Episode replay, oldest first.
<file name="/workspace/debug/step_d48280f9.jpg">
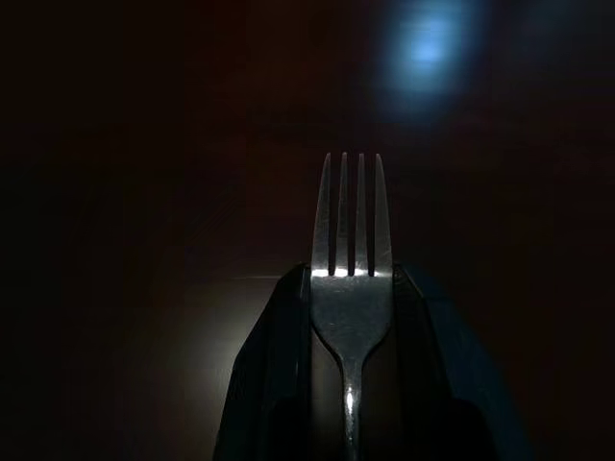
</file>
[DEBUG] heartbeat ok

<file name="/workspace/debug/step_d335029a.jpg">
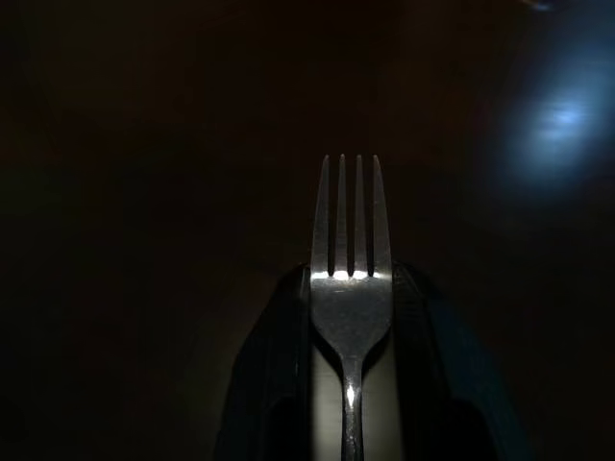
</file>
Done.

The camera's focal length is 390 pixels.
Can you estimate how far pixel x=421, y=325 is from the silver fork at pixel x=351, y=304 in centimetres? 2.2 centimetres.
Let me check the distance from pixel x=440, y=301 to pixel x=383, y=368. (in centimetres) 2.4 centimetres.
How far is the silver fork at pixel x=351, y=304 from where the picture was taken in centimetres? 9.7 centimetres.
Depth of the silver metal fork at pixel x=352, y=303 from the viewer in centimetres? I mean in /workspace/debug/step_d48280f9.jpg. 9.6 centimetres.
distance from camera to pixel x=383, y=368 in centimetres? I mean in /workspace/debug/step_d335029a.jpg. 9.5 centimetres.
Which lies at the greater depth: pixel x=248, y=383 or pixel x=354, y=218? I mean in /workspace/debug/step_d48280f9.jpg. Pixel x=354, y=218.
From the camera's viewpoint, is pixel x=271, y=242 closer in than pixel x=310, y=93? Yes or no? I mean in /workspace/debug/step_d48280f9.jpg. Yes.
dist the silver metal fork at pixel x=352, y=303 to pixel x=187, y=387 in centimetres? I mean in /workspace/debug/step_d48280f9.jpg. 4.5 centimetres.
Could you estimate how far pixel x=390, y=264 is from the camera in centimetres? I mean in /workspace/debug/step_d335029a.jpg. 10.4 centimetres.
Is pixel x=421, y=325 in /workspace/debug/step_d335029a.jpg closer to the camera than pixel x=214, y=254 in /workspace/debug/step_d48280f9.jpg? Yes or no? Yes.
